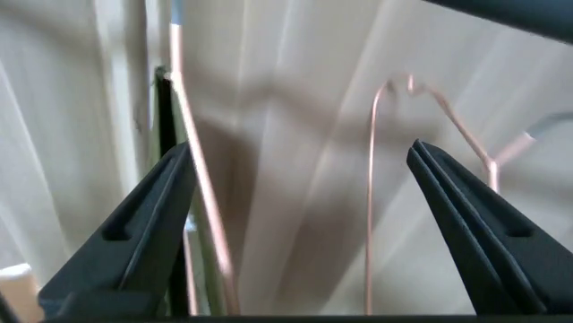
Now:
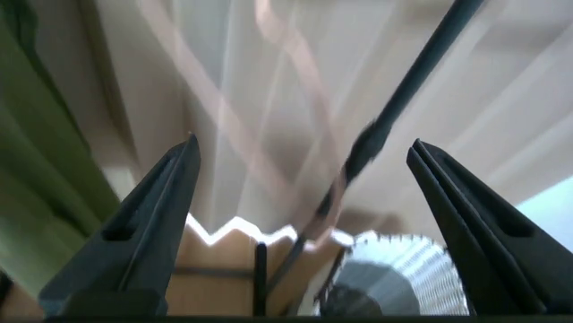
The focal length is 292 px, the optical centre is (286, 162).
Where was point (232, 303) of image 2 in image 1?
out of view
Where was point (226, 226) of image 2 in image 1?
out of view
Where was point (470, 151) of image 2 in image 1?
out of view
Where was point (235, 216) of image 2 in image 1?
out of view
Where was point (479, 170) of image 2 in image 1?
out of view
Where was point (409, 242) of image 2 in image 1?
out of view
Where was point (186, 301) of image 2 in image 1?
out of view
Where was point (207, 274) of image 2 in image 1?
out of view
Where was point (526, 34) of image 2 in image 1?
out of view
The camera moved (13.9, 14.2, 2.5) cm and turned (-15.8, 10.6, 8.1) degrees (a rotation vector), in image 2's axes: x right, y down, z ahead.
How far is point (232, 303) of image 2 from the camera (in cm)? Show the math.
Match in image 1: out of view, so can't triangulate
Depth by eye ≈ 91.5 cm
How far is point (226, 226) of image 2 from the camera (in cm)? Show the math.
Match in image 1: out of view, so can't triangulate
Depth by eye ≈ 104.4 cm
